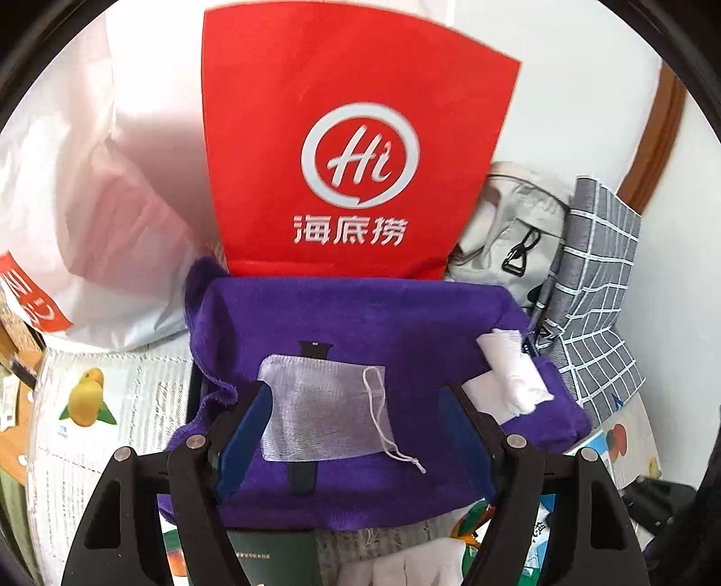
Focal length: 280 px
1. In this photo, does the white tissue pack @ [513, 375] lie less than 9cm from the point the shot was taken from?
nope
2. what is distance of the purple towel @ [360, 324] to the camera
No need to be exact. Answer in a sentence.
I'd estimate 27cm.
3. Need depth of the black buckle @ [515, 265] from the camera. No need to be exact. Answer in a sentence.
I'd say 29cm.
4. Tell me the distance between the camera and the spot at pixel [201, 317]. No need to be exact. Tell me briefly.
Close to 21cm.
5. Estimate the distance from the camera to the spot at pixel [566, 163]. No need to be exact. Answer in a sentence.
It's roughly 31cm from the lens.
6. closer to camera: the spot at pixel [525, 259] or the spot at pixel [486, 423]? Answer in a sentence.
The spot at pixel [486, 423] is nearer the lens.
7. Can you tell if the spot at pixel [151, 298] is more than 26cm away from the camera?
nope
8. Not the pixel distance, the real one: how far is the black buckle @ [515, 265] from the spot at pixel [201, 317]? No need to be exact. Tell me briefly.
34cm or so.
